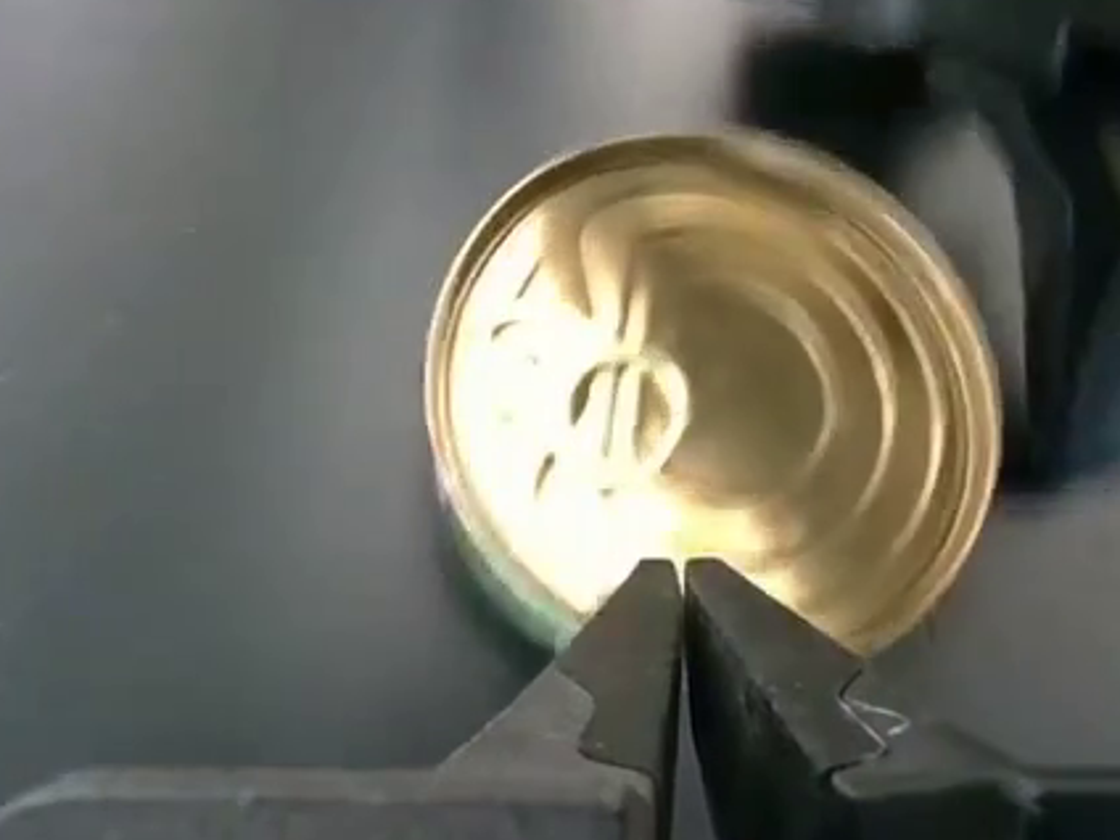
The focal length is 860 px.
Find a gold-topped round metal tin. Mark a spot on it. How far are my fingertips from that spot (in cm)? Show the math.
Where the fingertips would meet: at (683, 593), depth ≈ 11.0 cm
Gold-topped round metal tin: at (711, 373), depth ≈ 13.1 cm
Ahead = object depth - fingertip depth = 13.1 - 11.0 = 2.1 cm
Right of the fingertips ≈ 0.6 cm
Down from the fingertips ≈ -3.0 cm
Total distance = √(ahead² + right² + down²) = √(2.1² + 0.6² + (-3.0)²) = 3.7 cm
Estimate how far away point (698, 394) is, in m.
0.130
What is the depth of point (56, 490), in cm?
13.6
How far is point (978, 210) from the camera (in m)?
0.185
